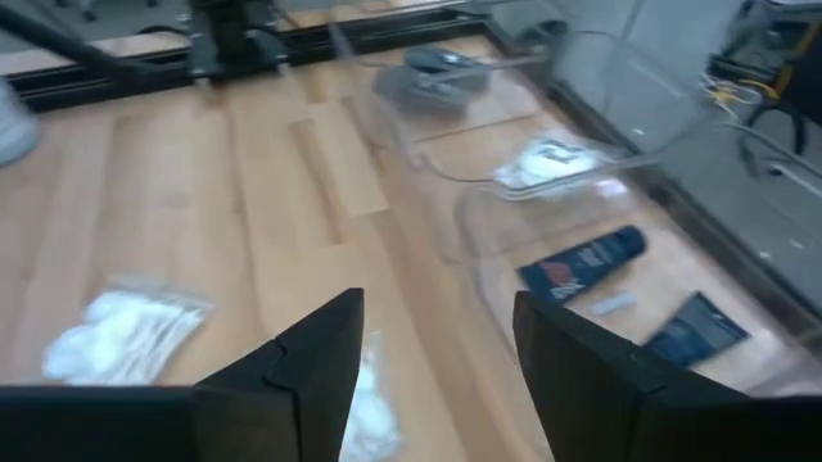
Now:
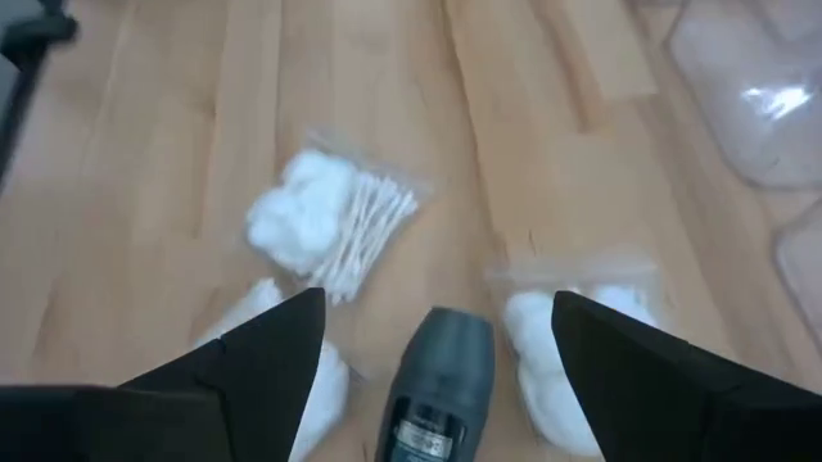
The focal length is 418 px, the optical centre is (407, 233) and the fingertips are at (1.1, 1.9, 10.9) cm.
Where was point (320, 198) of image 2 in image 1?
[112, 328]
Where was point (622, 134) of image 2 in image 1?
[362, 240]
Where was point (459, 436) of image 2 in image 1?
out of view
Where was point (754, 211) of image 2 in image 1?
[453, 280]
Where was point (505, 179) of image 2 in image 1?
[273, 286]
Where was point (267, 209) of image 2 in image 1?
[64, 346]
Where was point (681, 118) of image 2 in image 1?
[404, 224]
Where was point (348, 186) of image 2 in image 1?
[138, 315]
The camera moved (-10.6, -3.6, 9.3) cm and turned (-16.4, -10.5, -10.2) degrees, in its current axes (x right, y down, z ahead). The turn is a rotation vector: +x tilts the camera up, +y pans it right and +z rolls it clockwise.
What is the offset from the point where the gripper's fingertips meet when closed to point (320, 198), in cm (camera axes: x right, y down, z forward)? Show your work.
Same point in image 1: (112, 328)
Lens distortion: small
With the camera's turn undone = (112, 328) rotated by (16.4, 10.5, 10.2) degrees = (215, 162)
Disparity in x = 215 − 320 = -105 px
Pixels from centre = 215 − 407 = -192 px
Depth = (focal length × move right − pixels from centre × move ahead) ÷ disparity = (418 × (-10.6) − (-192) × 9.3) ÷ (-105) = (-4430.8 − (-1785.6)) ÷ (-105) = -2645.2 ÷ (-105) = 25.2 cm
Right of the camera = (x − centre x) × depth ÷ focal length = (320 − 407) × 25.2 ÷ 418 = -5.2 cm
Down from the camera = (y − centre y) × depth ÷ focal length = (198 − 233) × 25.2 ÷ 418 = -2.1 cm
From the fingertips = (right, down, depth) − fingertips = (-5.2, -2.1, 25.2) − (1.1, 1.9, 10.9) = (-6.3, -4.0, 14.3) cm
Would closing now pinch that exact spot? no
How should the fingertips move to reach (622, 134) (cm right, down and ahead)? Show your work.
Same point in image 1: (362, 240)
Lens distortion: small
With the camera's turn undone = (362, 240) rotated by (16.4, 10.5, 10.2) degrees = (449, 116)
Disparity in x = 449 − 622 = -173 px
Pixels from centre = 449 − 407 = 42 px
Depth = (focal length × move right − pixels from centre × move ahead) ÷ disparity = (418 × (-10.6) − 42 × 9.3) ÷ (-173) = (-4430.8 − 390.6) ÷ (-173) = -4821.4 ÷ (-173) = 27.9 cm
Right of the camera ≈ 14.5 cm
Down from the camera ≈ -6.7 cm
From the fingertips = (right, down, depth) − fingertips = (14.5, -6.7, 27.9) − (1.1, 1.9, 10.9) = (13.4, -8.6, 17.0) cm
Would closing now pinch that exact spot? no
